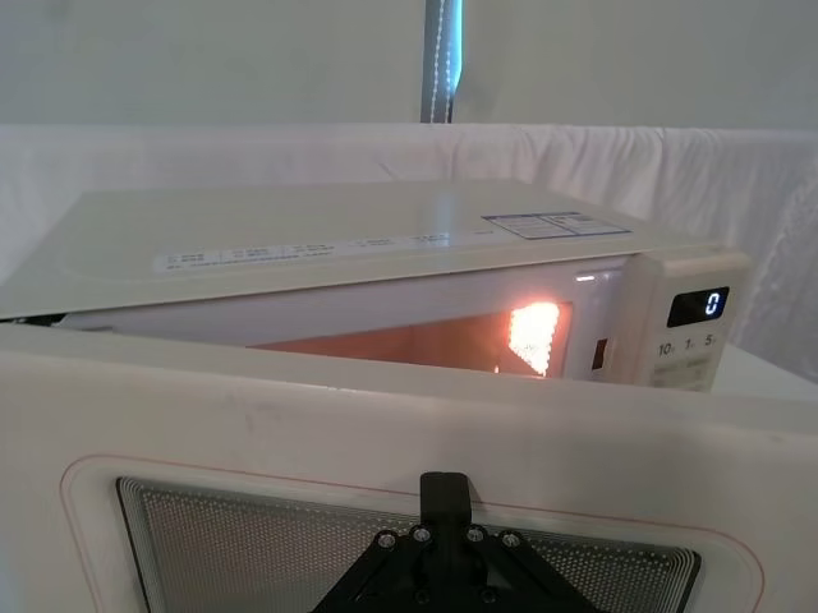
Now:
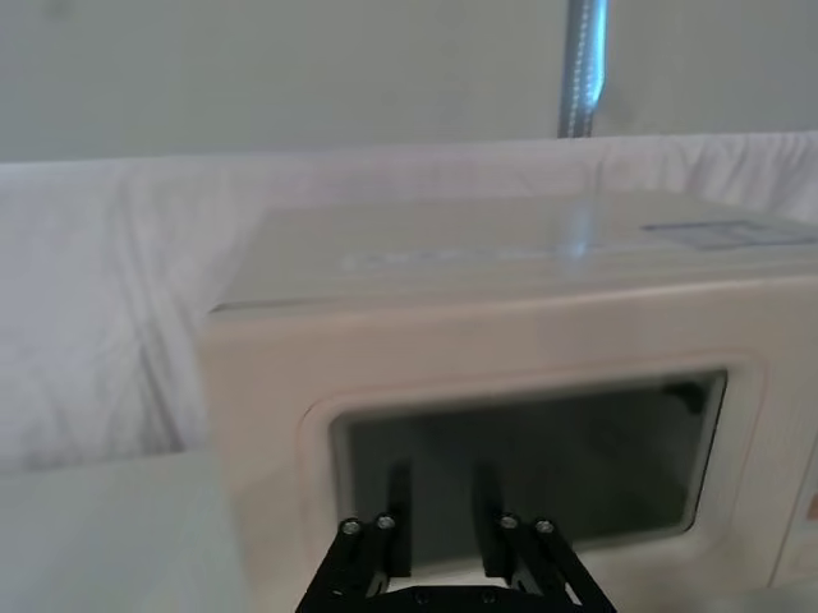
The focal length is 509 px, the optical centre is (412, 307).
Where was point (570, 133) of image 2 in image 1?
[432, 117]
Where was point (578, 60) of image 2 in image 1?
[437, 44]
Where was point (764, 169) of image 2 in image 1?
[602, 160]
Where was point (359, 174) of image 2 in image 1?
[201, 155]
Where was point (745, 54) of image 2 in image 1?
[588, 51]
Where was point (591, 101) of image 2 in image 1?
[450, 87]
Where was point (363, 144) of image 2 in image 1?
[214, 121]
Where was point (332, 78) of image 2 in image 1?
[173, 44]
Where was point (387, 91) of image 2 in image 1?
[238, 63]
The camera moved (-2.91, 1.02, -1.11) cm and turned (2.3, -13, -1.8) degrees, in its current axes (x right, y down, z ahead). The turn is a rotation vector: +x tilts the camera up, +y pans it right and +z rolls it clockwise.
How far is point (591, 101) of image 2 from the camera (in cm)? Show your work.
In image 1: (450, 87)
Lens distortion: small
Without the rotation = (450, 87) rotated by (-2.3, 13, 1.8) degrees = (575, 105)
Shift in x = 575 − 591 = -16 px
Pixels from centre = 575 − 412 = 163 px
Depth = (focal length × move right − pixels from centre × move ahead) / shift = (509 × (-2.91) − 163 × (-1.11)) / (-16) = (-1481.19 − (-180.93)) / (-16) = -1300.26 / (-16) = 81.3 cm
